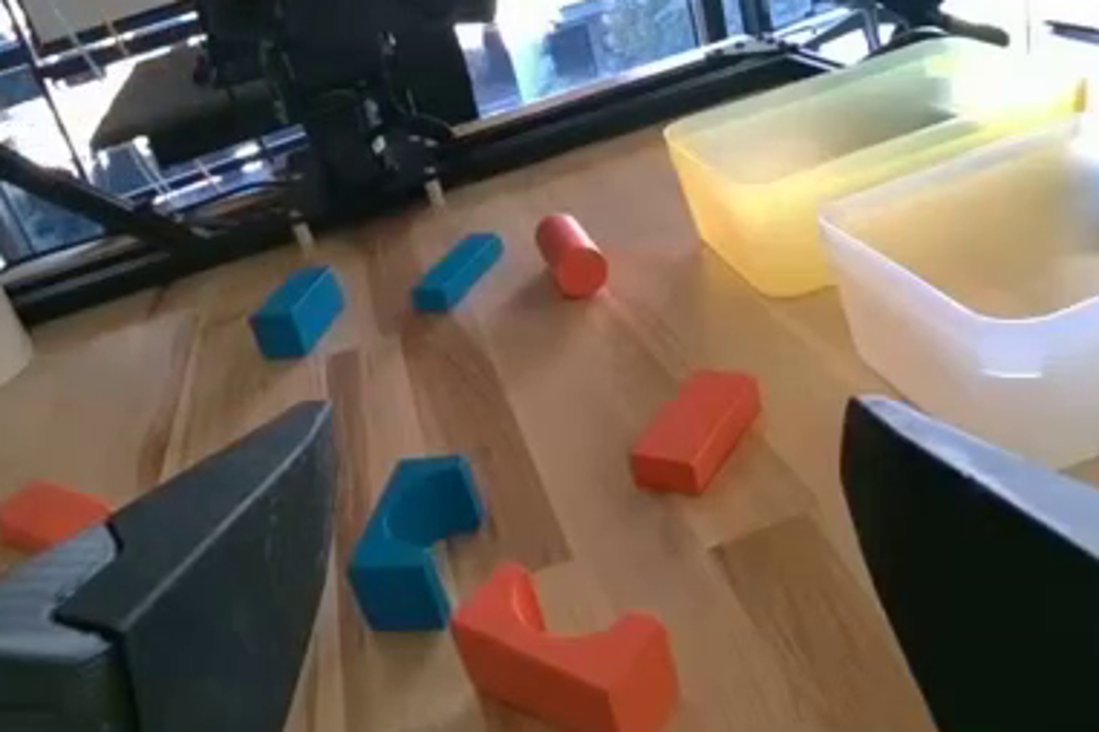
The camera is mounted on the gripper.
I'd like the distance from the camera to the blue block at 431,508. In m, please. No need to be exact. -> approximately 0.36 m
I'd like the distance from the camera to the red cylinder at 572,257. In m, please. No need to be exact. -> approximately 0.52 m
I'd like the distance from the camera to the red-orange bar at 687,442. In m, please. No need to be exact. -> approximately 0.36 m
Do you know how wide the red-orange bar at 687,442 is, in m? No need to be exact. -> approximately 0.03 m
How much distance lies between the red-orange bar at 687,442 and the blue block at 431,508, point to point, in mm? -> approximately 102 mm
